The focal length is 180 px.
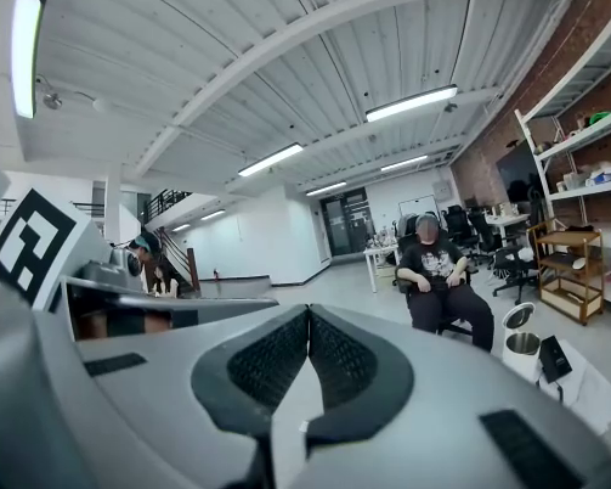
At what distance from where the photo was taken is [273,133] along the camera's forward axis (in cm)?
247.3

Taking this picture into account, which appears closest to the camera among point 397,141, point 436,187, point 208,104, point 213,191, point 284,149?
point 208,104

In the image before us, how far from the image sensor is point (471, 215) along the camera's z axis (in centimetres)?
243.2

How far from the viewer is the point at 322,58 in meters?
1.268

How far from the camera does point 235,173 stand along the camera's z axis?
3.653 m

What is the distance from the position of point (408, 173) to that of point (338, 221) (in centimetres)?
255.2

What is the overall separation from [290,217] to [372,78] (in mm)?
3729

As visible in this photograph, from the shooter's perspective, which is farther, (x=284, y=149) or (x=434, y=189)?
(x=434, y=189)

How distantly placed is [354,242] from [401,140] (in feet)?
9.935

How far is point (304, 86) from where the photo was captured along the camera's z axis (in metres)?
1.639

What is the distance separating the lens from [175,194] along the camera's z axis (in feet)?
17.854

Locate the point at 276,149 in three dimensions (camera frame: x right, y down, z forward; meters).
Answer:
(-0.536, -1.694, 2.984)

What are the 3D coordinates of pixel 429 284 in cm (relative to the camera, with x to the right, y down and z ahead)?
(93.5, 32.5, 124.3)

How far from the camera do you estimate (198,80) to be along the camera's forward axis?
1.229m

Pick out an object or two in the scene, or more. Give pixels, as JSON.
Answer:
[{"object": "kettle", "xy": [519, 348]}]

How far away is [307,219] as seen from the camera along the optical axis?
5.573 meters

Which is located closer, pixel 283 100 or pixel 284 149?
pixel 283 100

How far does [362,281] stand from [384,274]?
508 millimetres
